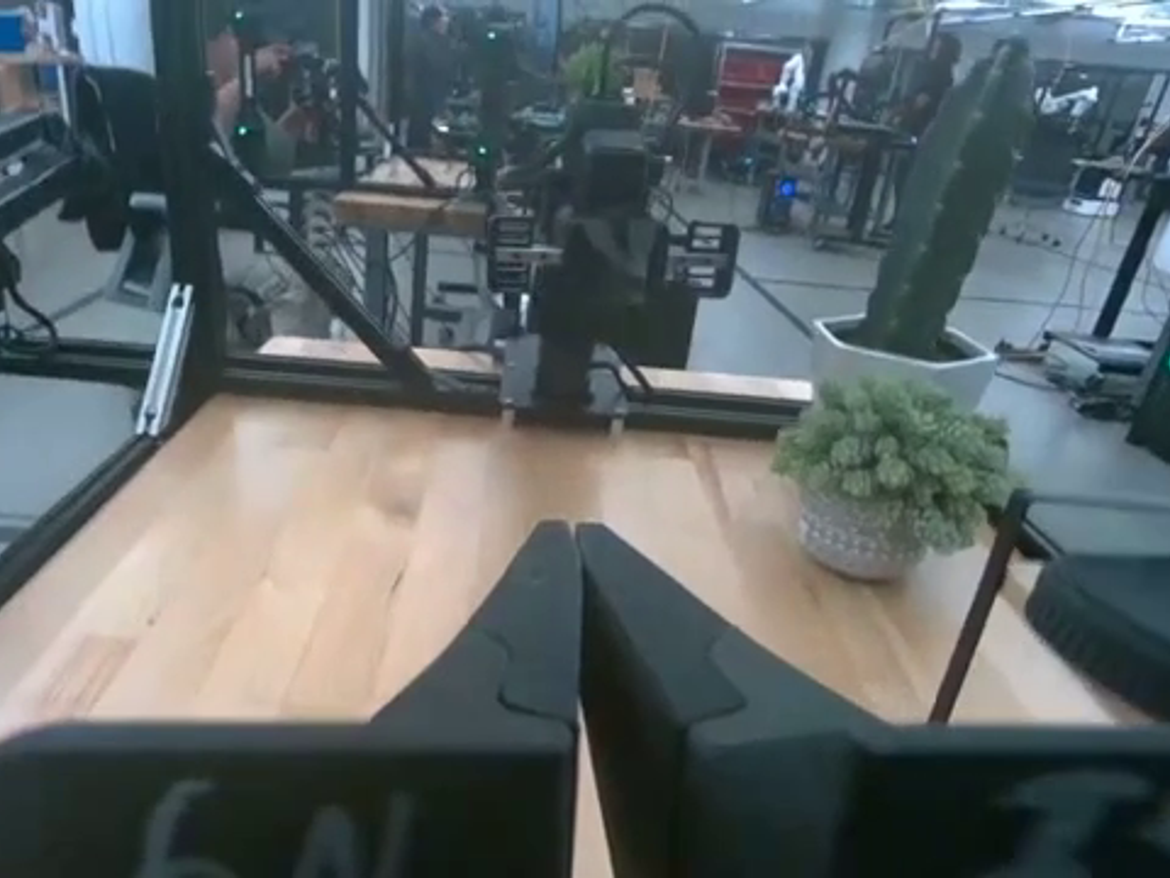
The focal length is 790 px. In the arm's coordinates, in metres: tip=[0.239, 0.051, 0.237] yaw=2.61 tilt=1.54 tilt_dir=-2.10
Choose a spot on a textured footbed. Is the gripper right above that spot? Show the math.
Textured footbed: pixel (1166, 625)
Where the gripper would land: below the image
Offset right in the image ≈ 0.197 m
Offset up in the image ≈ 0.107 m
Image right, in the arm's axes = (cos(yaw), sin(yaw)) = (cos(2.61), sin(2.61)) = (-0.862, 0.507)
Image up, in the arm's axes = (-sin(yaw), cos(yaw)) = (-0.507, -0.862)
Move = offset right · image right + offset up · image up = 0.197 · (-0.862, 0.507) + 0.107 · (-0.507, -0.862) = (-0.224, 0.008) m
New position = tip + move = (0.239, 0.051) + (-0.224, 0.008) = (0.015, 0.059) m
Distance to move = √((-0.224)² + 0.008²) = 0.224 m
Lined up (within 0.02 m)? 0.224 ≥ 0.02, so no
